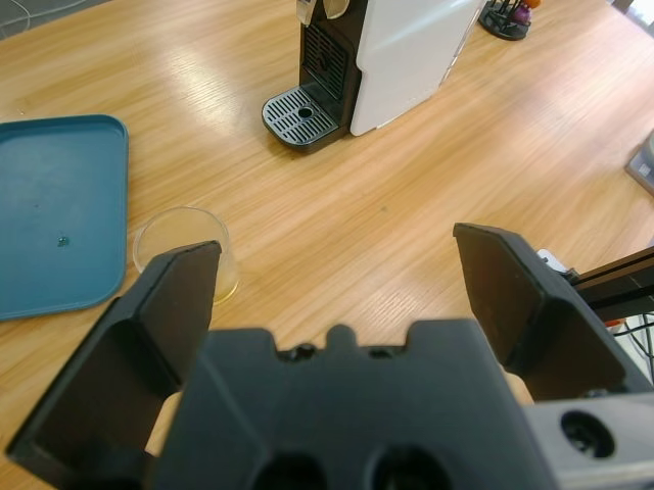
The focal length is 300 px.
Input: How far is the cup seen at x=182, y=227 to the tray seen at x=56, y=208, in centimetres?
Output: About 17.1 centimetres
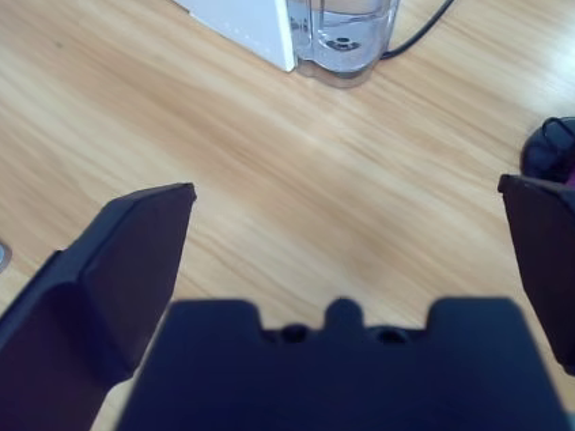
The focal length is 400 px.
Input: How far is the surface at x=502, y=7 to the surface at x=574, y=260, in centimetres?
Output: About 42.4 centimetres
